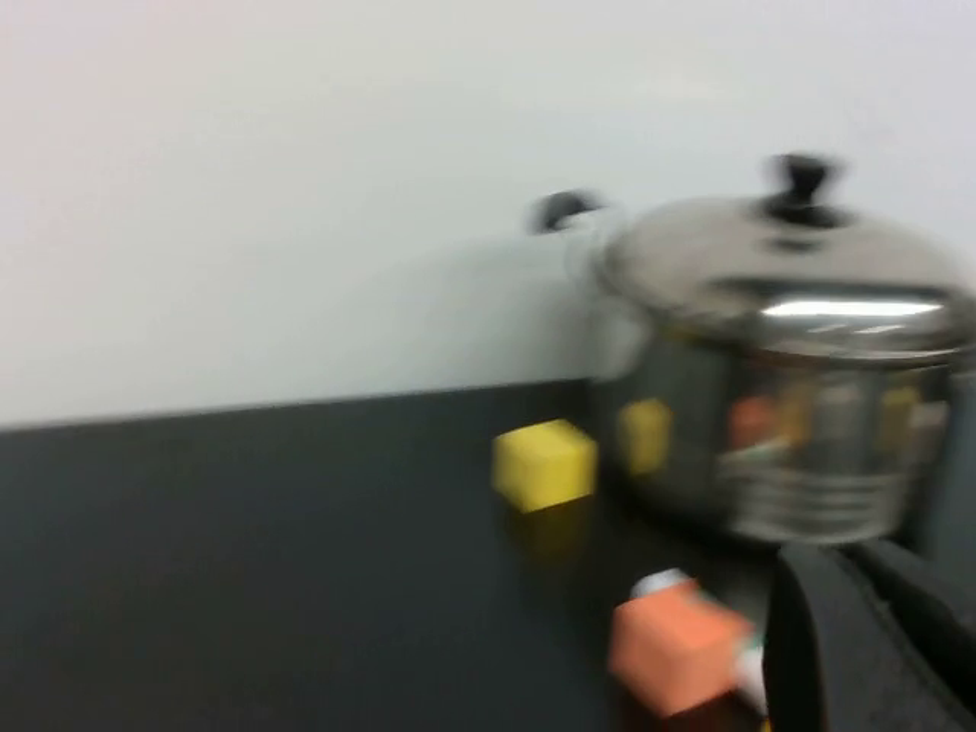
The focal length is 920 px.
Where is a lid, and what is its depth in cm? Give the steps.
Pixel: (784, 273)
Opposite edges: (618, 239), (958, 269)
Span in the image = sqrt((958 - 618)^2 + (269 - 239)^2) = 341 px
Actual span ≈ 18.9 cm
Distance = focal length * actual span / span in the image = 920 * 18.9 / 341 = 51.0 cm
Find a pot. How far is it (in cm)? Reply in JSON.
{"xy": [784, 334], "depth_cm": 46.5}
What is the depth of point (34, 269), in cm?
59.7
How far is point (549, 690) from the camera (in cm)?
41.0
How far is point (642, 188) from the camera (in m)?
0.71
